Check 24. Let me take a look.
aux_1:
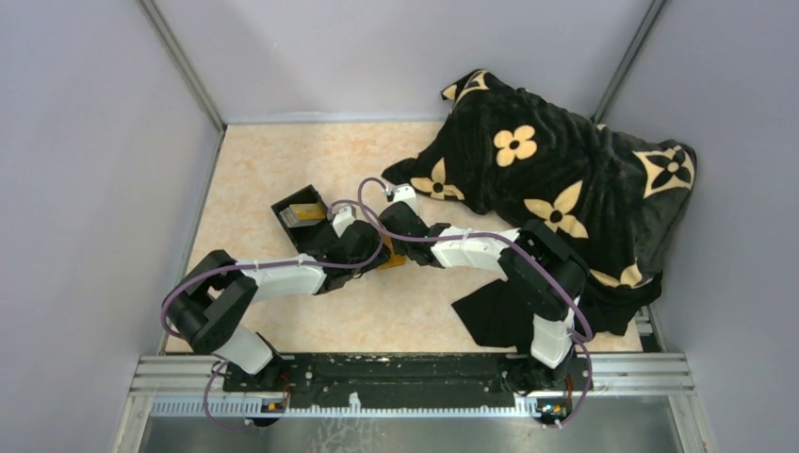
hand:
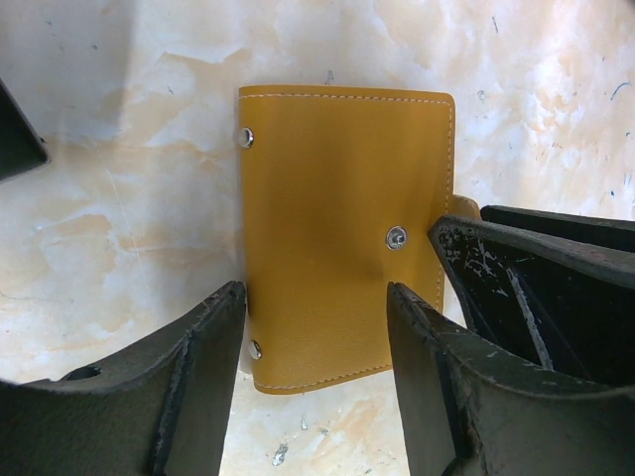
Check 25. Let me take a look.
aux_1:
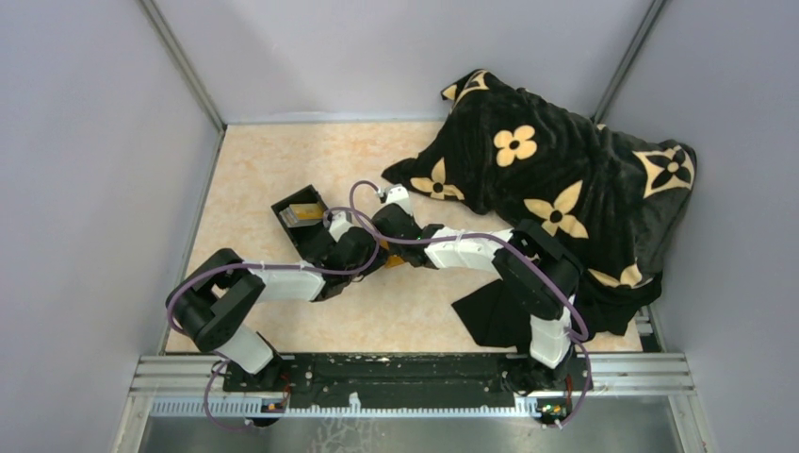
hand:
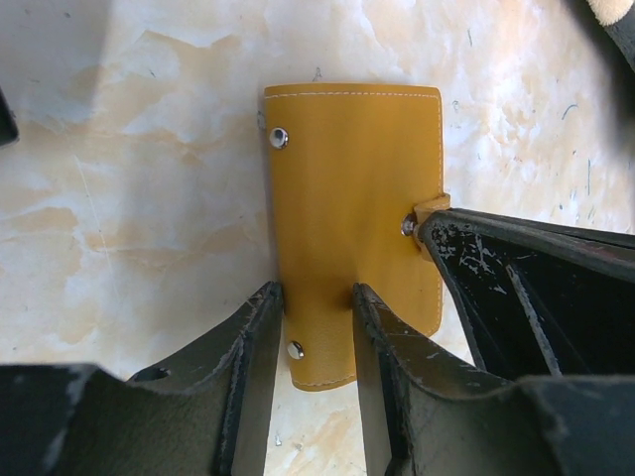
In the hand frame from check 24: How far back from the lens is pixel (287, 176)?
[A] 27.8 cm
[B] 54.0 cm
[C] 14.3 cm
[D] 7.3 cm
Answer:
[C]
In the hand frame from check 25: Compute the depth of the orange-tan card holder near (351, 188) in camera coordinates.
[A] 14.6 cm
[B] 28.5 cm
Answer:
[A]
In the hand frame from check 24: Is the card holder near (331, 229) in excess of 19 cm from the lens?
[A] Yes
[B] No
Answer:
[B]
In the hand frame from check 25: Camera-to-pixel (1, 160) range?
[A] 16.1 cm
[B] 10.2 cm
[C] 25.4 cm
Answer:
[B]
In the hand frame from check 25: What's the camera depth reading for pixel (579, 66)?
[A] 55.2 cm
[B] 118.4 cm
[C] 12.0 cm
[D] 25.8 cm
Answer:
[D]
